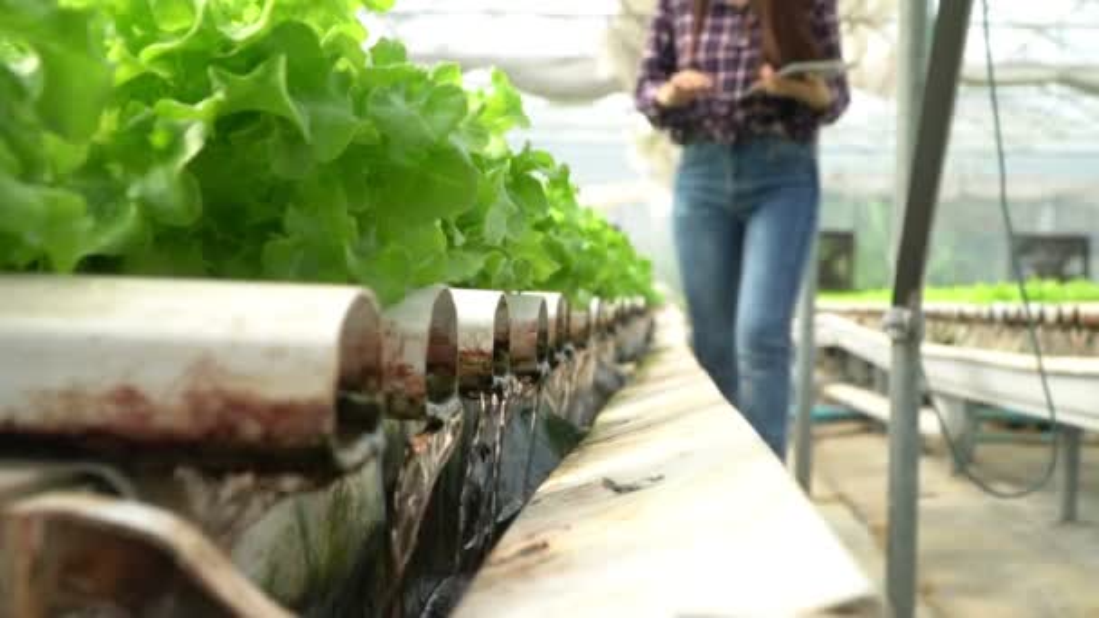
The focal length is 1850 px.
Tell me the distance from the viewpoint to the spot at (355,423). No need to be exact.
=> About 289 centimeters.
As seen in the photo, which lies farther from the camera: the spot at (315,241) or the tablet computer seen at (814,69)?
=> The tablet computer seen at (814,69).
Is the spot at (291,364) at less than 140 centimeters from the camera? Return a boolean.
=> False
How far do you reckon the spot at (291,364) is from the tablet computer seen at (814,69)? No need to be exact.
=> About 244 centimeters.
